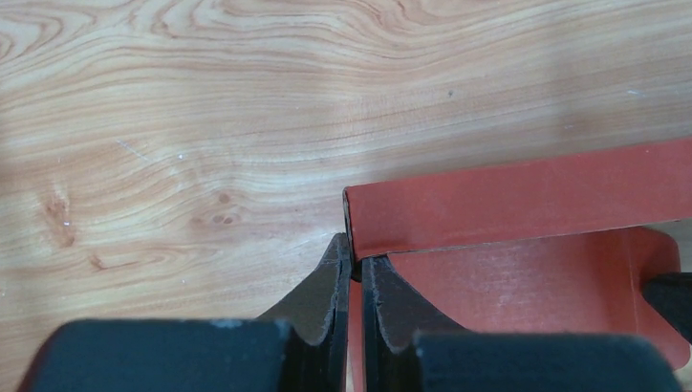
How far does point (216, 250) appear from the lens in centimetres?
21.2

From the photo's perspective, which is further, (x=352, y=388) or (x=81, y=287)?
(x=81, y=287)

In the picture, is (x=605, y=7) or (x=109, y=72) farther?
(x=109, y=72)

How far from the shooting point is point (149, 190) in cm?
21.5

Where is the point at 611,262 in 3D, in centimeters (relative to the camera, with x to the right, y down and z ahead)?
(12.2, 3.1, 18.5)

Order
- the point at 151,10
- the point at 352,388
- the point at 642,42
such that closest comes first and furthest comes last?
the point at 352,388, the point at 642,42, the point at 151,10

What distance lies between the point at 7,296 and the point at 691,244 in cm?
34.8

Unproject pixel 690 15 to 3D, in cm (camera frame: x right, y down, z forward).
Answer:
(15.7, -8.2, 18.1)

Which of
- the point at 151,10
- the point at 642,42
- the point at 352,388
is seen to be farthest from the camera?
the point at 151,10

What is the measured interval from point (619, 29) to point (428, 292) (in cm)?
15.1

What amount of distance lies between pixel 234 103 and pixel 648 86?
7.75 inches

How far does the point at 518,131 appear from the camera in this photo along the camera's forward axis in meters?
0.192

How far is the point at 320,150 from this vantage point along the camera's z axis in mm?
204

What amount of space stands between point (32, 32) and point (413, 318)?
25.0 centimetres

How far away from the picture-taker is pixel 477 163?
7.69 inches

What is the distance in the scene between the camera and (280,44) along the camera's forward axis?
0.668ft

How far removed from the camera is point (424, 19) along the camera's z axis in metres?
0.195

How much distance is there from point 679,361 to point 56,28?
0.347 metres

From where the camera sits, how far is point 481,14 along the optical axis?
0.629ft

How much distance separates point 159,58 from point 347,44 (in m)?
0.096

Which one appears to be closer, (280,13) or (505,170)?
(505,170)

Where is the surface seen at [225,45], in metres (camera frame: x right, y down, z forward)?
(-0.060, -0.075, 0.207)

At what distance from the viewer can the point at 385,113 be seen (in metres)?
0.199
